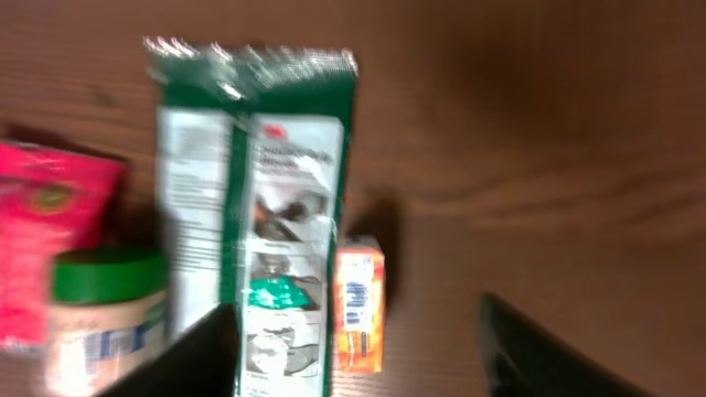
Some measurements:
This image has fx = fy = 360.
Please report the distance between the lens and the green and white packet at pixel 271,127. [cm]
25.0 centimetres.
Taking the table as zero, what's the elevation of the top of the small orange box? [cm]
5.4 centimetres.
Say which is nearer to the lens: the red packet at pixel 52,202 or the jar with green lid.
The jar with green lid.
